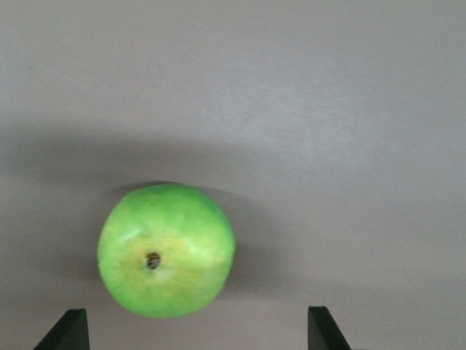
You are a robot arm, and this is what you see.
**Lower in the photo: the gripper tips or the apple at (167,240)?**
the gripper tips

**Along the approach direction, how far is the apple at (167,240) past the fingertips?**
1.4 in

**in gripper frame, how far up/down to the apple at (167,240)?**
up: 0.9 in

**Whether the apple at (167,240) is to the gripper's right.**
no

